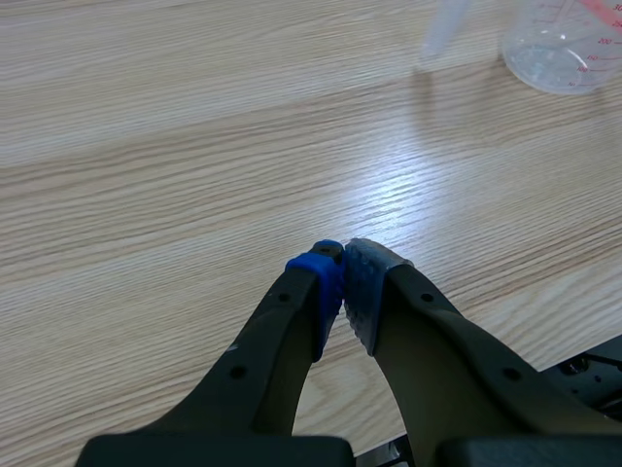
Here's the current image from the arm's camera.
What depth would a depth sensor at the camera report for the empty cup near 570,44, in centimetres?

22.4 centimeters.

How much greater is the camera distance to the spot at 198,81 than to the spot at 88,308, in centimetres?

8.2 centimeters.

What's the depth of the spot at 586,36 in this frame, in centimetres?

21.7 centimeters.

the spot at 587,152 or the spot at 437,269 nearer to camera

The spot at 437,269.

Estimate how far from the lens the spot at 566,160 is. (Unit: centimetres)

23.5 centimeters.

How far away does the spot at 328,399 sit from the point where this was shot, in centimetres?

16.0 centimeters.

